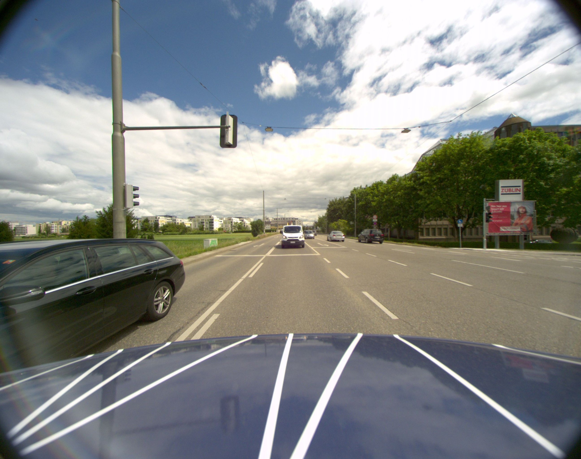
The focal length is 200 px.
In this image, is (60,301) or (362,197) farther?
(362,197)

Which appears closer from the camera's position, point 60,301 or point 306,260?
point 60,301

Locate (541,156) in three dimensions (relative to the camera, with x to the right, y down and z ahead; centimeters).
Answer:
(2557, -765, 2091)

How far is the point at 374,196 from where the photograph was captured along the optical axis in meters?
41.4

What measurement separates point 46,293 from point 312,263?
870 cm

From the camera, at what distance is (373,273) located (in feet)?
24.9

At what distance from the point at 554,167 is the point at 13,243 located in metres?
55.7

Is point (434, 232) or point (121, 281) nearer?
point (121, 281)

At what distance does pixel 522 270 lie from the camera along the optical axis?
26.7 ft

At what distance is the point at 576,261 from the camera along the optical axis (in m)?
11.3

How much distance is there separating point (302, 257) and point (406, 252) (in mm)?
8024

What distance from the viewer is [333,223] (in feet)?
251

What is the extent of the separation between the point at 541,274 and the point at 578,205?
21.7m

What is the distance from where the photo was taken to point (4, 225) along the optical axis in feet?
69.1

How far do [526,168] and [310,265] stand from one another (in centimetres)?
2699

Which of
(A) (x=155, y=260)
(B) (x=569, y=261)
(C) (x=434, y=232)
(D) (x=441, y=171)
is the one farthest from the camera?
(C) (x=434, y=232)

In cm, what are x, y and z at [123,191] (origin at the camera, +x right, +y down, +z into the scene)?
(-595, -144, 723)

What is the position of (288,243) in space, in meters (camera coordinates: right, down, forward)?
(-0.26, 0.92, 16.68)

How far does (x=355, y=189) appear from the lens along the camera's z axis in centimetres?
5149

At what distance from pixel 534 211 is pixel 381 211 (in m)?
17.9

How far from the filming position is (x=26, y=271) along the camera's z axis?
2064mm

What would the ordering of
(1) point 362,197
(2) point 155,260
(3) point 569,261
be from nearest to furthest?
(2) point 155,260 → (3) point 569,261 → (1) point 362,197

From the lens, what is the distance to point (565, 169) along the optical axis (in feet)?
60.0
